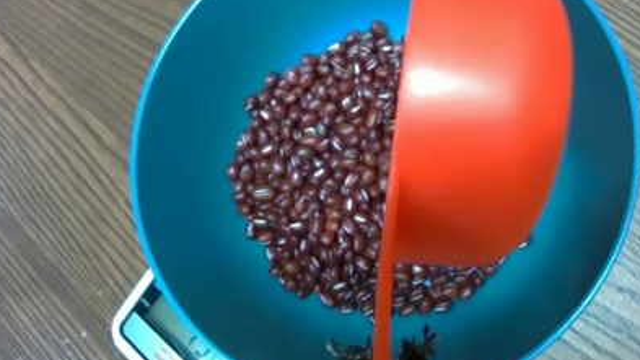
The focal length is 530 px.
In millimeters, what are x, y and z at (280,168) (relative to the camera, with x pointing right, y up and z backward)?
(-15, 5, -223)

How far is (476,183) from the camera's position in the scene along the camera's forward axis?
0.099 metres

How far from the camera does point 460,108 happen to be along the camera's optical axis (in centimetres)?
9.6

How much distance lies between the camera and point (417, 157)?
0.325 ft

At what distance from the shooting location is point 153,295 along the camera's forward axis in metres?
0.273

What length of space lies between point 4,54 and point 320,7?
234mm

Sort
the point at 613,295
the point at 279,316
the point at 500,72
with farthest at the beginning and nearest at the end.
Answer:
the point at 613,295, the point at 279,316, the point at 500,72

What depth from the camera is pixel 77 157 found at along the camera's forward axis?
0.324 metres

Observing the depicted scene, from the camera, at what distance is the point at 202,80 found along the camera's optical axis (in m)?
0.212

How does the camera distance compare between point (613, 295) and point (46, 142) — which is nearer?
point (613, 295)

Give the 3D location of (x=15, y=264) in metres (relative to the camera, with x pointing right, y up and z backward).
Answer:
(-0.168, -0.047, -0.319)

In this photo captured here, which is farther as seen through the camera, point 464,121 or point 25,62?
point 25,62

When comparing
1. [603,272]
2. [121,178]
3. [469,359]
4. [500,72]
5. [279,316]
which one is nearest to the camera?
[500,72]

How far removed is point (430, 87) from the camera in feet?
0.319

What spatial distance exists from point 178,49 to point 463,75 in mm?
131

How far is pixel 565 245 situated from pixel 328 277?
9.3cm

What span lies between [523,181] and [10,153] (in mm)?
324

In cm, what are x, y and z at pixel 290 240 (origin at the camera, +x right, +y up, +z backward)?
(-1.1, -2.5, -21.9)

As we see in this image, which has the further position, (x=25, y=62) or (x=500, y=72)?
(x=25, y=62)

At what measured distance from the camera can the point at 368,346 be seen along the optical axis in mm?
200

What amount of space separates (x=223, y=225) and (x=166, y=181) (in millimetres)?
31

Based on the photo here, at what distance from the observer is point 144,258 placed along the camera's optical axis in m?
0.298

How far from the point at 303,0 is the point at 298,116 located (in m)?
0.047
